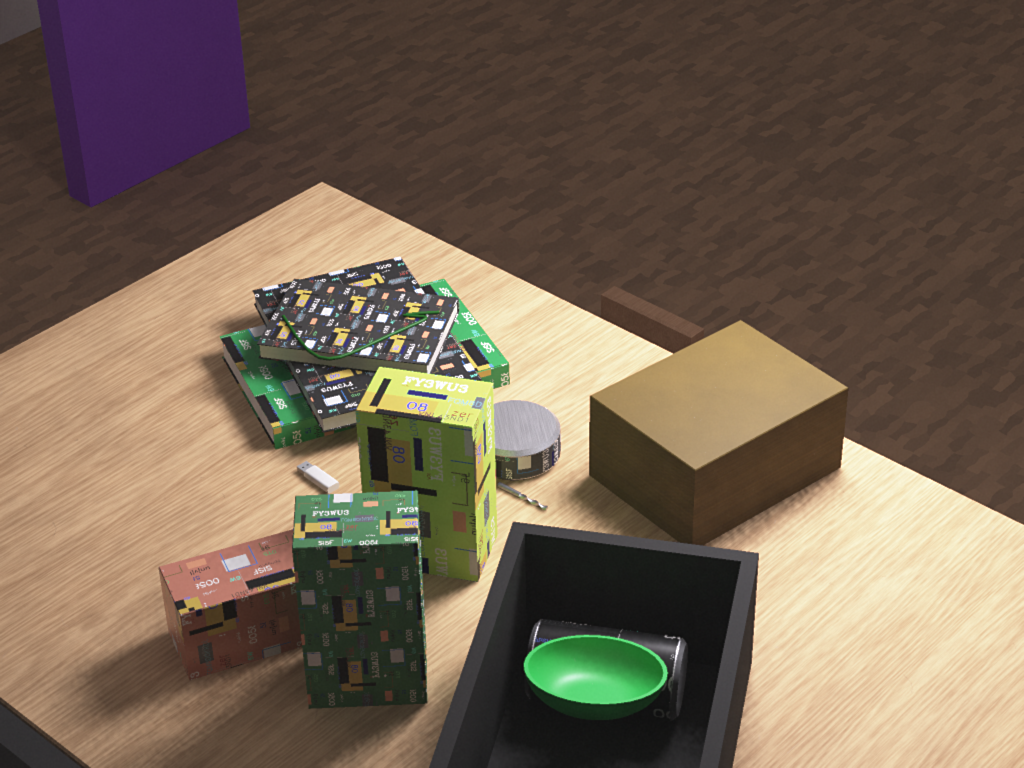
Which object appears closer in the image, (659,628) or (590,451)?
(659,628)

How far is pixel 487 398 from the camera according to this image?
69.65 inches

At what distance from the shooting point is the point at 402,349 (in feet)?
6.599

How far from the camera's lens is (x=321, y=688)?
1.698 m

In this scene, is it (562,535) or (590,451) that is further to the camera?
(590,451)

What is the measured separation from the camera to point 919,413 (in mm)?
3442

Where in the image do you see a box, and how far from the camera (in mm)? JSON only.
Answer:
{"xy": [360, 598], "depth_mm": 1643}

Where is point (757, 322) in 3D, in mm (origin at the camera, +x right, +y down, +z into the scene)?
(425, -107, 3660)

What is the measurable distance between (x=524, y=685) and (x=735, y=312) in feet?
6.665

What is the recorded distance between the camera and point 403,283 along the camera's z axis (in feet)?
7.001

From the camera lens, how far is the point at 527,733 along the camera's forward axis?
5.516ft

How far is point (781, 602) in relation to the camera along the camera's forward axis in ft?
5.919

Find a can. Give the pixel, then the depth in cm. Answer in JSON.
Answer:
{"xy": [525, 439], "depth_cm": 193.6}

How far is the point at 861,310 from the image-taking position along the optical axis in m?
3.683

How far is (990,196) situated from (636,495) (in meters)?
2.276

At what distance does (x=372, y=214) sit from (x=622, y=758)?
85.6 cm

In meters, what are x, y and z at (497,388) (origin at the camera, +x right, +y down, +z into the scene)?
(-0.014, 0.004, 2.060)

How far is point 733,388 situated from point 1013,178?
7.546 feet

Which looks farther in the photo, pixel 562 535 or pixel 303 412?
pixel 303 412
